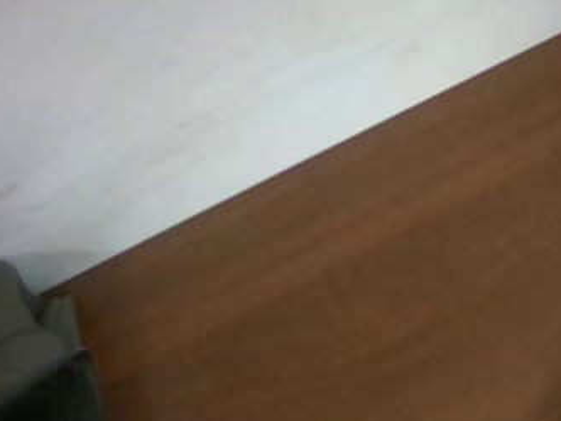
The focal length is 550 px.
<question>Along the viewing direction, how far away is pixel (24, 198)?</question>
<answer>approximately 604 millimeters</answer>
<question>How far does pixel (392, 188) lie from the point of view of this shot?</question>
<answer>approximately 644 millimeters</answer>
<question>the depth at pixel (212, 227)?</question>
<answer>approximately 701 millimeters</answer>
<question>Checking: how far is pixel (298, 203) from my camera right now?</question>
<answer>approximately 677 millimeters</answer>
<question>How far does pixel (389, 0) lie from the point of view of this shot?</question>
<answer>approximately 544 millimeters</answer>
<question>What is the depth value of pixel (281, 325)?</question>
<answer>approximately 609 millimeters</answer>
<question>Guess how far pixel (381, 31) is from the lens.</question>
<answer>approximately 572 millimeters</answer>
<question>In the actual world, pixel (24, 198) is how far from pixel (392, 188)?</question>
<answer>approximately 393 millimeters</answer>
